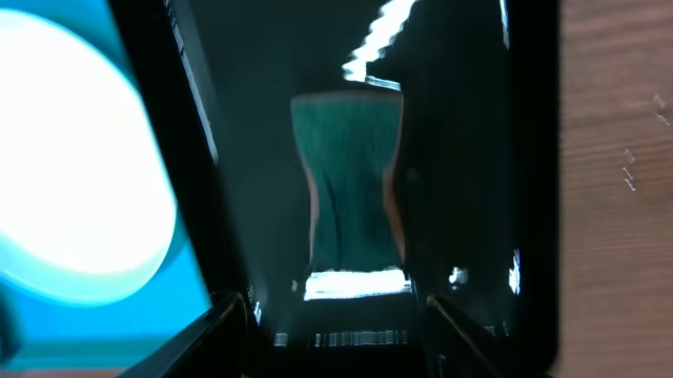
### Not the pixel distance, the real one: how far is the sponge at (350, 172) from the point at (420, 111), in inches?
2.0in

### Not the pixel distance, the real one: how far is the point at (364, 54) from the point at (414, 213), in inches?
3.7in

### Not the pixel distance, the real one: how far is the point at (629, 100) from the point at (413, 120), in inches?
4.2in

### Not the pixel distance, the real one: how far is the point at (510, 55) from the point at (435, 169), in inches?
2.7in

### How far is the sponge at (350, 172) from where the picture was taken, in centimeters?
17.7cm

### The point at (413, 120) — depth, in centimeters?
18.6cm

